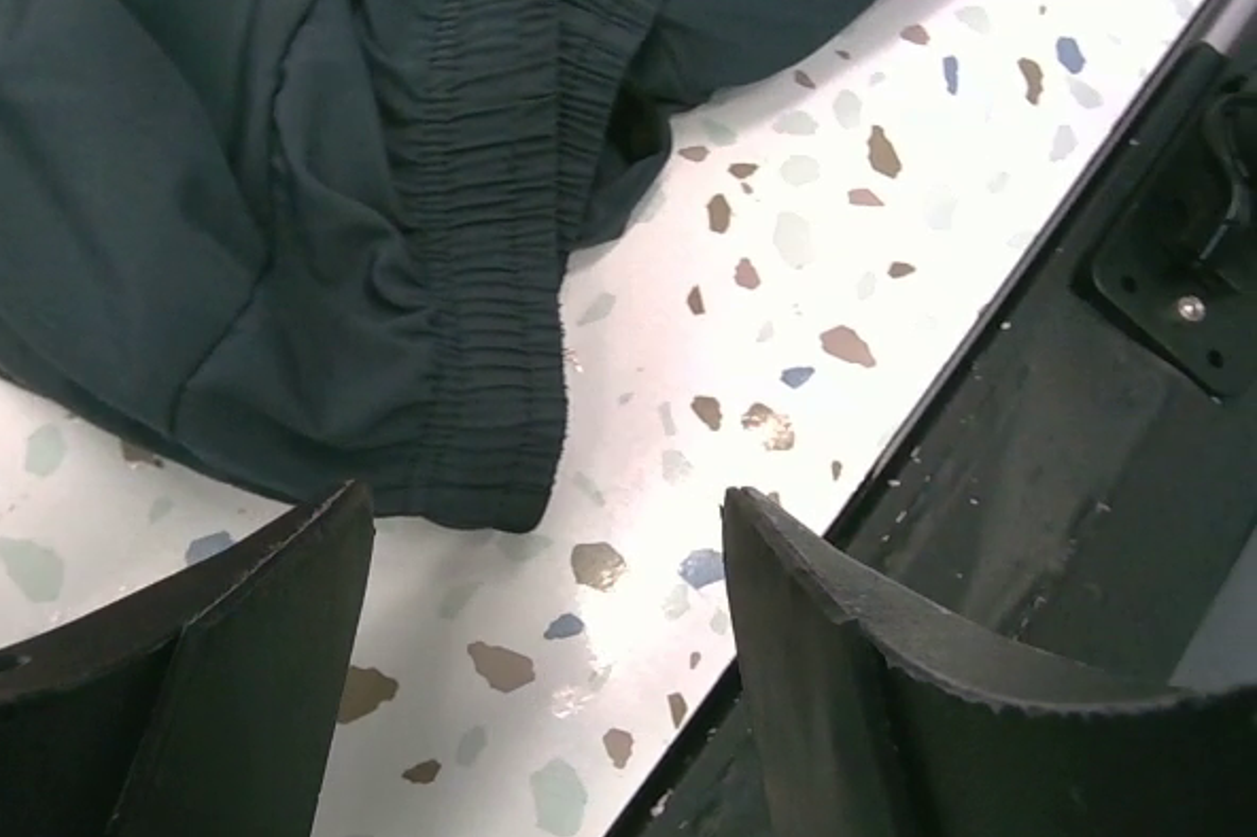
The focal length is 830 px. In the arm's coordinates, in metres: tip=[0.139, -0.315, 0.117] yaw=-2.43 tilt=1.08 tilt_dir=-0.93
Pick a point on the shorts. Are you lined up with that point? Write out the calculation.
Shorts: pixel (281, 173)
Where the gripper would land if lowered straight down: (519, 526)
Error right in the picture ≈ -0.065 m
Error up in the picture ≈ 0.087 m
Picture right, in the arm's axes = (cos(yaw), sin(yaw)) = (cos(-2.43), sin(-2.43)) = (-0.757, -0.653)
Picture up, in the arm's axes = (-sin(yaw), cos(yaw)) = (0.653, -0.757)
Move = error right × picture right + error up × picture up = -0.065 × (-0.757, -0.653) + 0.087 × (0.653, -0.757) = (0.106, -0.023) m
Goal = tip + move = (0.139, -0.315) + (0.106, -0.023) = (0.245, -0.338) m
Length of the move = √(0.106² + (-0.023)²) = 0.108 m
Lined up (within 0.02 m)? 0.108 ≥ 0.02, so no
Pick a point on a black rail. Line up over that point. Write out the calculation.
Black rail: pixel (1088, 428)
Where the gripper would land if lowered straight down: (519, 526)
Error right in the picture ≈ 0.197 m
Error up in the picture ≈ 0.036 m
Picture right, in the arm's axes = (cos(yaw), sin(yaw)) = (cos(-2.43), sin(-2.43)) = (-0.757, -0.653)
Picture up, in the arm's axes = (-sin(yaw), cos(yaw)) = (0.653, -0.757)
Move = error right × picture right + error up × picture up = 0.197 × (-0.757, -0.653) + 0.036 × (0.653, -0.757) = (-0.126, -0.156) m
Goal = tip + move = (0.139, -0.315) + (-0.126, -0.156) = (0.013, -0.471) m
Length of the move = √((-0.126)² + (-0.156)²) = 0.201 m
Lined up already (within 0.02 m)? 0.201 ≥ 0.02, so no
